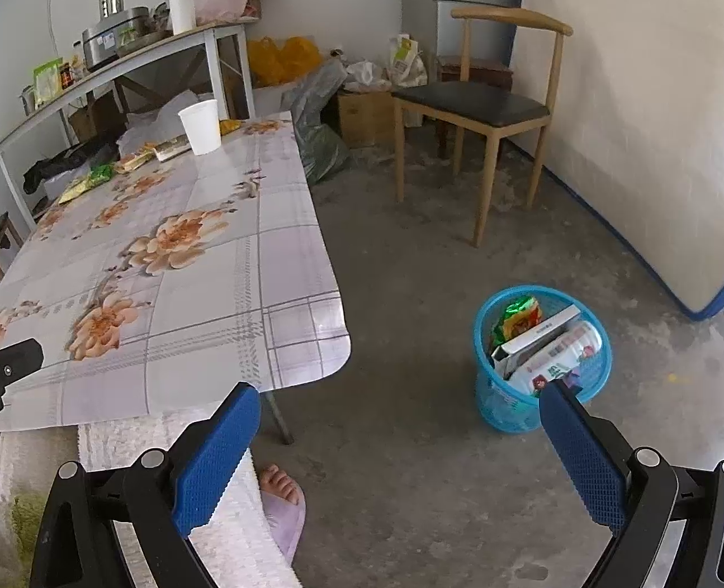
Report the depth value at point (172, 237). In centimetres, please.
28.5 centimetres
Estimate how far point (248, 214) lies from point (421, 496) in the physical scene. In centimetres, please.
51.3 centimetres
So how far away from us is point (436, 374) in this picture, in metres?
0.680 metres
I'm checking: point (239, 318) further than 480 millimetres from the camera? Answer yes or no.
no
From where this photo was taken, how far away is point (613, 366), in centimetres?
63.1 centimetres
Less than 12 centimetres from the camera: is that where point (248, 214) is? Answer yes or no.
no
